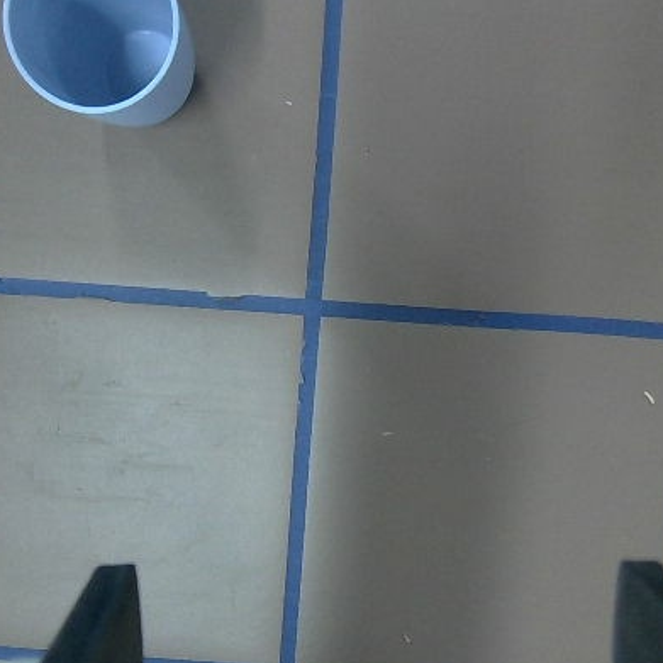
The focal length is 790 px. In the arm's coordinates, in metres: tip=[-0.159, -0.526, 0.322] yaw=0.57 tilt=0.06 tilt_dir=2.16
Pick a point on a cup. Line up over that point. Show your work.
Cup: pixel (104, 50)
Going straight down, the gripper lands at: (351, 371)
Error right in the image ≈ -0.136 m
Error up in the image ≈ 0.184 m
Image right, in the arm's axes = (cos(yaw), sin(yaw)) = (cos(0.57), sin(0.57)) = (0.842, 0.540)
Image up, in the arm's axes = (-sin(yaw), cos(yaw)) = (-0.540, 0.842)
Move = error right * image right + error up * image up = -0.136 * (0.842, 0.540) + 0.184 * (-0.540, 0.842) = (-0.214, 0.081) m
Target = tip + move = (-0.159, -0.526) + (-0.214, 0.081) = (-0.373, -0.445) m
Length of the move = sqrt((-0.214)^2 + 0.081^2) = 0.229 m
Lined up before the move (within 0.02 m)? 0.229 >= 0.02, so no
